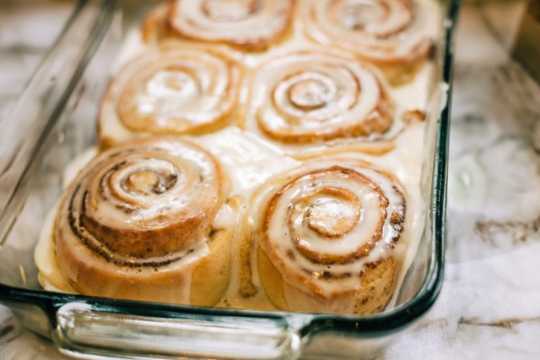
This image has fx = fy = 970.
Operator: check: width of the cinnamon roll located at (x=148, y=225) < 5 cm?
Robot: nope
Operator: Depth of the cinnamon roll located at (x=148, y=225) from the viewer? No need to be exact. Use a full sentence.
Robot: The cinnamon roll located at (x=148, y=225) appears at a camera distance of 47 cm.
